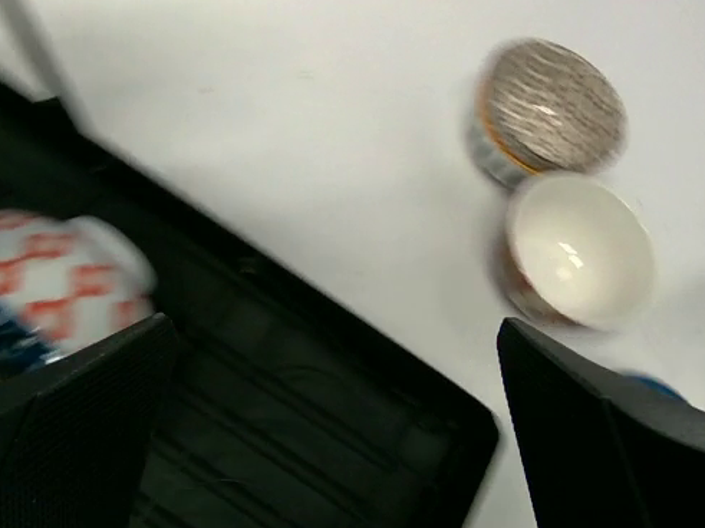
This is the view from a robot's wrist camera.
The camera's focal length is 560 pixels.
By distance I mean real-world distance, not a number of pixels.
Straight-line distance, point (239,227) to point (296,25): 19.7 cm.
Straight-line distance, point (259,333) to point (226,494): 9.1 cm.
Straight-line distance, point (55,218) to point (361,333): 19.8 cm.
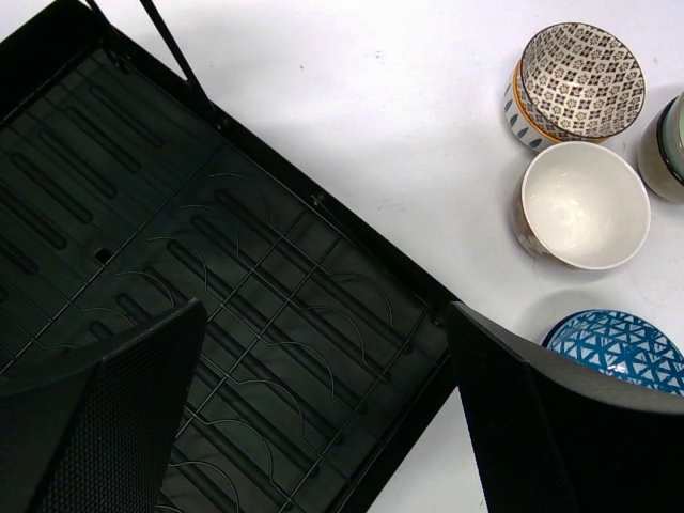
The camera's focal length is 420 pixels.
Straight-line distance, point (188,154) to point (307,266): 14.8 cm.
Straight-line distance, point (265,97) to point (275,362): 26.1 cm.
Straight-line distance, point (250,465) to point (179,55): 29.5 cm.
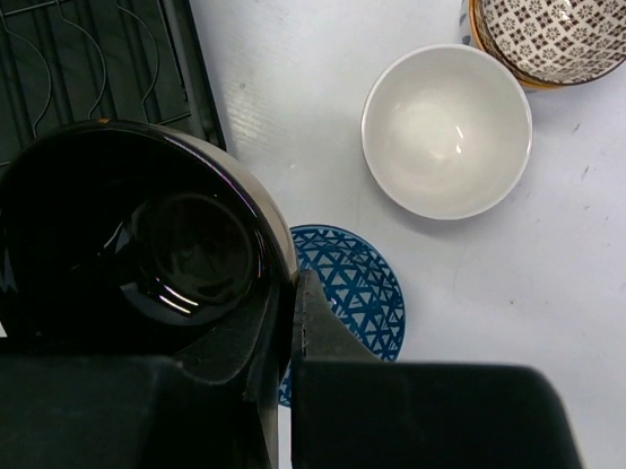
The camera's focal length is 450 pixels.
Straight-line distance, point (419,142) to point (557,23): 13.5 cm.
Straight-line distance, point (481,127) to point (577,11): 11.2 cm.
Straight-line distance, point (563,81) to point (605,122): 10.6 cm.
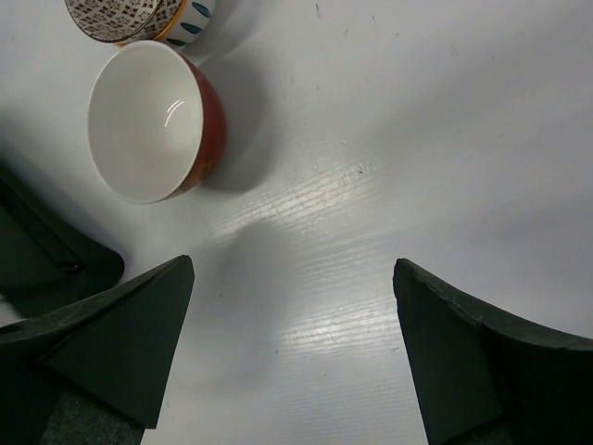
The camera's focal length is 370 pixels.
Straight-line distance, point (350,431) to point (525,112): 25.6 cm.
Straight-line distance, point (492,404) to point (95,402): 8.5 cm.
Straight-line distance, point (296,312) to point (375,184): 11.9 cm.
